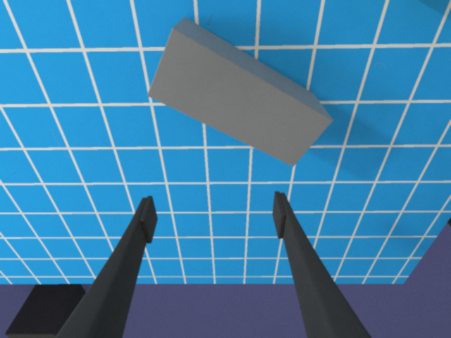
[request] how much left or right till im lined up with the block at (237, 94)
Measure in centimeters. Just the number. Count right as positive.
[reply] 1.3
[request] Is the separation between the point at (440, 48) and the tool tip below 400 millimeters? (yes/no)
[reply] Yes
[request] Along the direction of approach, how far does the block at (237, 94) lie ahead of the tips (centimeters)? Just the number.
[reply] 5.8
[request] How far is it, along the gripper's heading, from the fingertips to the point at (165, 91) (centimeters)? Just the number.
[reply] 5.9
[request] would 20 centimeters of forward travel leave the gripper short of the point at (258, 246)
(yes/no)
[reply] No
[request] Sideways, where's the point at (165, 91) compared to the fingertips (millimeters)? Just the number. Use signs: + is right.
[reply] -28
